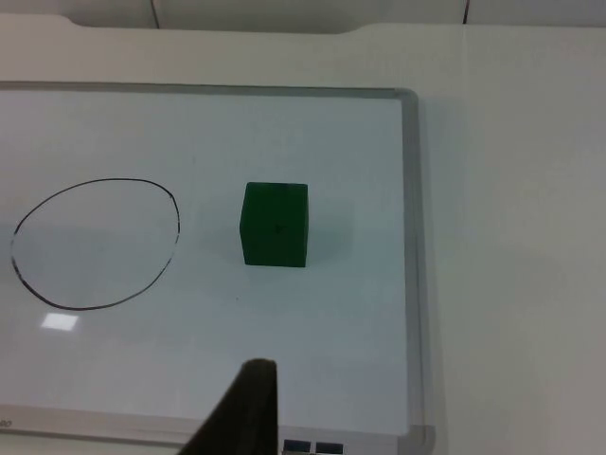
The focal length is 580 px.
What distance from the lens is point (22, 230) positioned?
506 millimetres

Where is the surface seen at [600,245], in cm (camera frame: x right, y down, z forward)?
(24.0, 0.1, 46.9)

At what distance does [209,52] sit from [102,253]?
308mm

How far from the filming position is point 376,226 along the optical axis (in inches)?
19.23

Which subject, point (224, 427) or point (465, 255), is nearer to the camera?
point (224, 427)

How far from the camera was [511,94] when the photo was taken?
1.963 ft

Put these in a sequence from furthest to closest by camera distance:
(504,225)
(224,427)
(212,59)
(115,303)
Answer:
(212,59) → (504,225) → (115,303) → (224,427)

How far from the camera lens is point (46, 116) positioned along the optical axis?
2.000 feet

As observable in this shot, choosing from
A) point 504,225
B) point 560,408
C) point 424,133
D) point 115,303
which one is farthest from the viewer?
point 424,133

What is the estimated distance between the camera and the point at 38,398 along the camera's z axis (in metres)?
0.404

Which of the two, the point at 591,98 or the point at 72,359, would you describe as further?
the point at 591,98

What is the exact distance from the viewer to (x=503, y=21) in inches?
27.41

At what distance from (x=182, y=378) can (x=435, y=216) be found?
9.76 inches

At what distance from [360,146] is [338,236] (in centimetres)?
11.5

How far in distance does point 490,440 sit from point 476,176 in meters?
0.244

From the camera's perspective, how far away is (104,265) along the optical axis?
475mm

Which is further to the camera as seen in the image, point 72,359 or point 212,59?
point 212,59

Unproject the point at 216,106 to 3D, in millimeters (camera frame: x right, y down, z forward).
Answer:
(-89, -143, 604)

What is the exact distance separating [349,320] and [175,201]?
198mm

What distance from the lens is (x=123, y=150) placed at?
567 mm

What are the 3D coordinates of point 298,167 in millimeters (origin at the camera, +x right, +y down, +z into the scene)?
(-3, -72, 538)

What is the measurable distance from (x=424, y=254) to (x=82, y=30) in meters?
0.526

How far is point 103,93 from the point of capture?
63.0 cm
